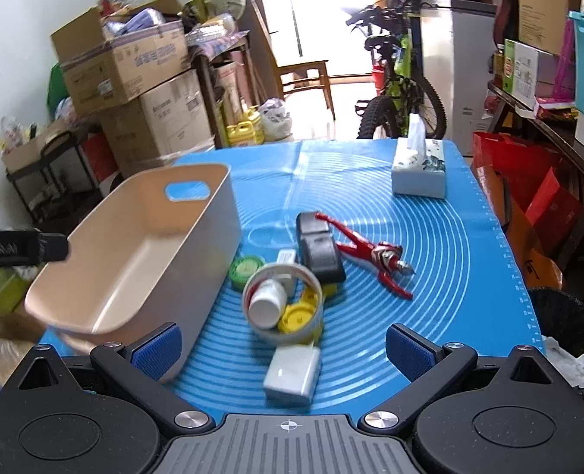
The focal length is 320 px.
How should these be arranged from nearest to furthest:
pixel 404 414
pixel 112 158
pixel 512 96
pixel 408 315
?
pixel 404 414, pixel 408 315, pixel 512 96, pixel 112 158

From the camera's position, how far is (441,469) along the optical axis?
0.04 metres

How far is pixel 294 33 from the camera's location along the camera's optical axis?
2.74 meters

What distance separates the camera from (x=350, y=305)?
0.36m

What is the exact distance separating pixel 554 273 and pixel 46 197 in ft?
5.90

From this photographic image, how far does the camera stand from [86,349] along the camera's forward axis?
292mm

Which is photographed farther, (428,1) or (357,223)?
(428,1)

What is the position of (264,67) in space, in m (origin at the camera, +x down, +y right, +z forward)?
(-1.190, -0.187, 2.027)

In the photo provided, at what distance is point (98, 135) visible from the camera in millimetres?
1090

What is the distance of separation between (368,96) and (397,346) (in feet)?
9.15

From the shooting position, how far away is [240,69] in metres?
1.87

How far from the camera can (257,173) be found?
2.151 ft

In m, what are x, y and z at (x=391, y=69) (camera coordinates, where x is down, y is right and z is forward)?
(-0.591, 0.348, 0.987)

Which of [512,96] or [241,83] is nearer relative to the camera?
[512,96]

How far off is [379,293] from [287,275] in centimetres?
11.0

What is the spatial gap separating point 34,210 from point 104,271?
40.55 inches

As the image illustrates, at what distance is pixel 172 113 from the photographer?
3.739 ft

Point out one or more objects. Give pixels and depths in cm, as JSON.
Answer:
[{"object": "smooth beige tub", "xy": [139, 251], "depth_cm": 49.8}, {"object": "ribbed blue bench mat", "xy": [441, 294], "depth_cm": 34.8}, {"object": "tape roll", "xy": [283, 302], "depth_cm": 32.7}, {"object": "white blocky adapter", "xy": [293, 374], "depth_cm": 27.6}]
